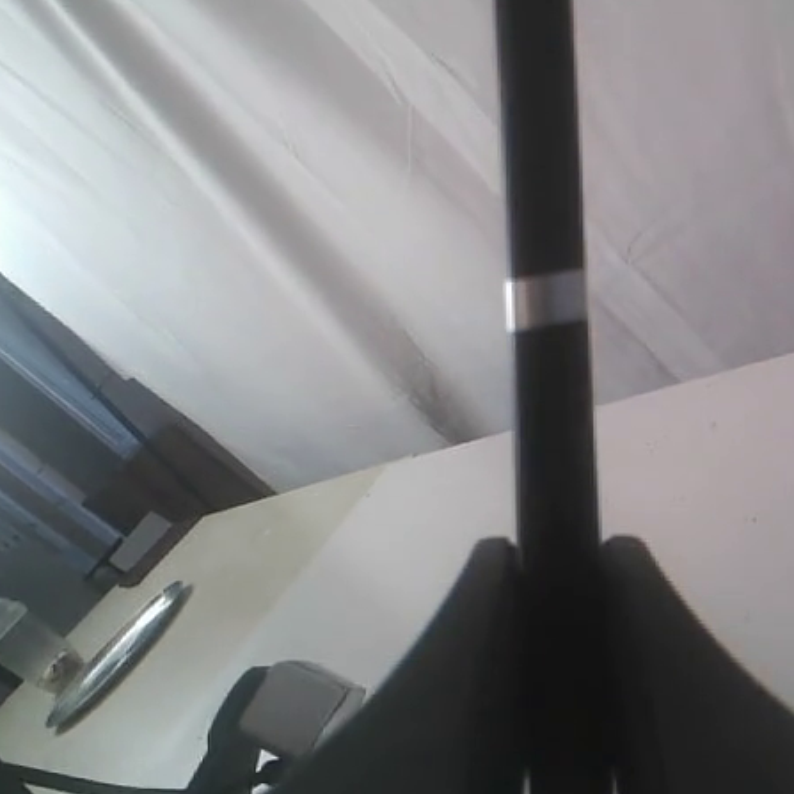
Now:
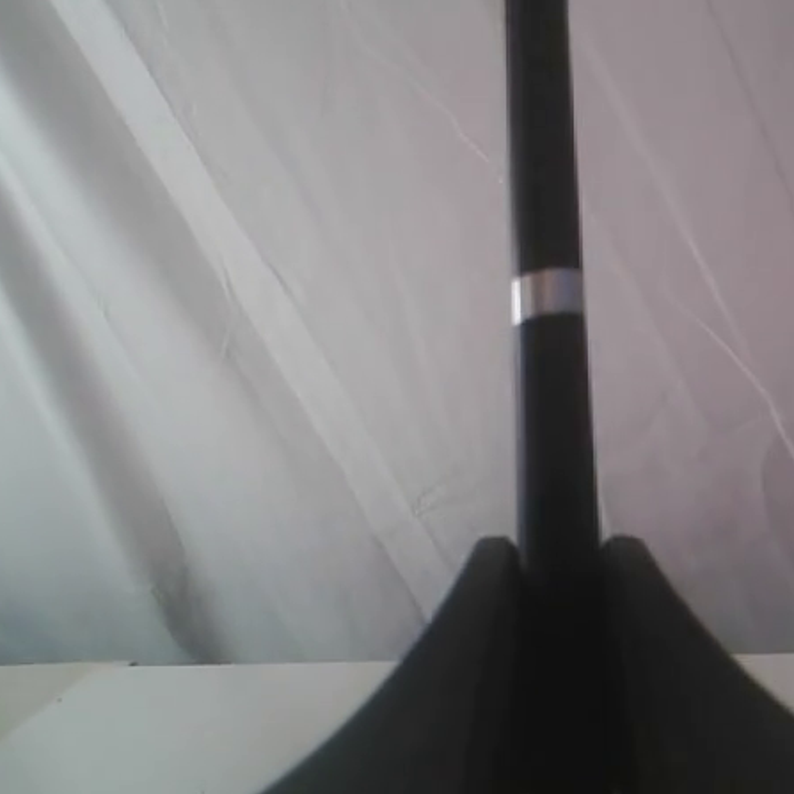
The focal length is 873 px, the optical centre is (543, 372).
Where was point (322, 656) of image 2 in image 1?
hidden
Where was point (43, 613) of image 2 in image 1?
[323, 440]
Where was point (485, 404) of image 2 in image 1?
[676, 132]
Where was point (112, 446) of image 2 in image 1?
[338, 280]
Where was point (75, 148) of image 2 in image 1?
[221, 1]
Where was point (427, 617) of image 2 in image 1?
[661, 356]
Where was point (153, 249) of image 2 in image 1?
[320, 79]
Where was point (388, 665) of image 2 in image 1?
[643, 395]
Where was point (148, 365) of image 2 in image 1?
[347, 194]
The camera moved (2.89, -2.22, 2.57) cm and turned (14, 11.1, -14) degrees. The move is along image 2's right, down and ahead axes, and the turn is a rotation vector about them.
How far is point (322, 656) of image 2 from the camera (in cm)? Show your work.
Match in image 1: hidden, so can't triangulate
Depth by eye ≈ 83.4 cm
